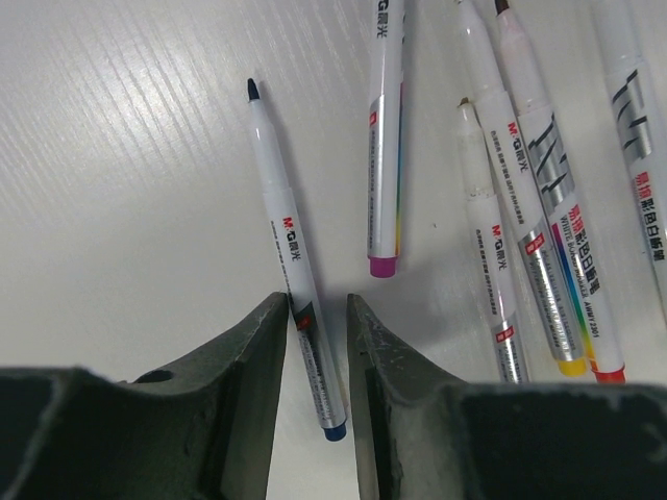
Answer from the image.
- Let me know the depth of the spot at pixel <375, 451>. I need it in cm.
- 5.7 centimeters.
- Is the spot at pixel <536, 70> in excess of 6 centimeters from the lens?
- Yes.
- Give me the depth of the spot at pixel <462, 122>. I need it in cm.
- 12.5 centimeters.
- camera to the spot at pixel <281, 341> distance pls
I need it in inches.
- 5.3 inches.
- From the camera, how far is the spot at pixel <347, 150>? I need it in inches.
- 5.3 inches.
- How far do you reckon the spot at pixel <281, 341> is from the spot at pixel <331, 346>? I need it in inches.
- 1.1 inches.
